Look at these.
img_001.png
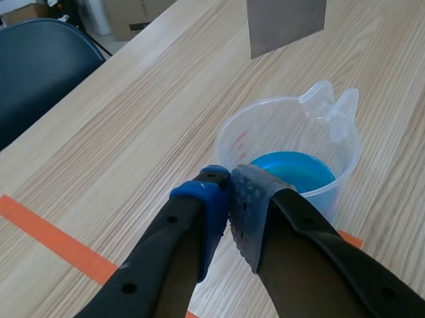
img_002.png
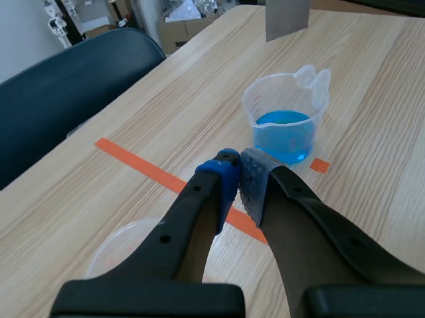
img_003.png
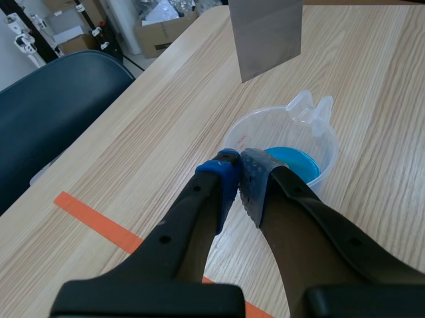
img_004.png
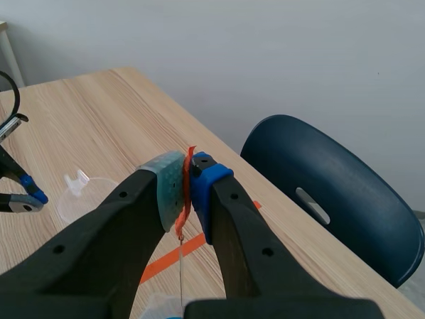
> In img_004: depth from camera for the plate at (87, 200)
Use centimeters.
about 53.2 centimetres
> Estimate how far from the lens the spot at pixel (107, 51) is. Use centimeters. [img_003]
about 180.7 centimetres
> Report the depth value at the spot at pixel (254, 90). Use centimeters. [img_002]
about 31.9 centimetres
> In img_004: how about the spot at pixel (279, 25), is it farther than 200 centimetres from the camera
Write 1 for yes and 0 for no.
0
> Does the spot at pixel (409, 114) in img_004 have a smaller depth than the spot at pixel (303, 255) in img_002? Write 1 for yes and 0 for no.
0
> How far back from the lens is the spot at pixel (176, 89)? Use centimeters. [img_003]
about 45.0 centimetres
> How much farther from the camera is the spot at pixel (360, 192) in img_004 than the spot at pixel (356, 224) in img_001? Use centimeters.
26.0 centimetres
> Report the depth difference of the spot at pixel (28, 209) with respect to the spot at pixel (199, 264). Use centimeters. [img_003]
about 27.6 centimetres
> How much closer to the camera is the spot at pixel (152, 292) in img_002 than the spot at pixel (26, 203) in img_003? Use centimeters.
32.1 centimetres
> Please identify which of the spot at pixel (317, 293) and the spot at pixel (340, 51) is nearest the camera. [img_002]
the spot at pixel (317, 293)
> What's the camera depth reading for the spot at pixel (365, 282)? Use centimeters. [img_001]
about 6.8 centimetres
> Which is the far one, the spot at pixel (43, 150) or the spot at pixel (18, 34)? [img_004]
the spot at pixel (18, 34)
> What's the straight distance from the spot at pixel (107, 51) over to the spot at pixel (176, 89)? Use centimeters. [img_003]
about 165.4 centimetres
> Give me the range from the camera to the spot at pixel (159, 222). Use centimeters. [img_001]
about 9.0 centimetres
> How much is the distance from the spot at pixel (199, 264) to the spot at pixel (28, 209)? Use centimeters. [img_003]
about 37.6 centimetres
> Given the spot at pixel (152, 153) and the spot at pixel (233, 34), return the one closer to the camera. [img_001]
the spot at pixel (152, 153)
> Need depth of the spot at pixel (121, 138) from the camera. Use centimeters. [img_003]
about 40.6 centimetres
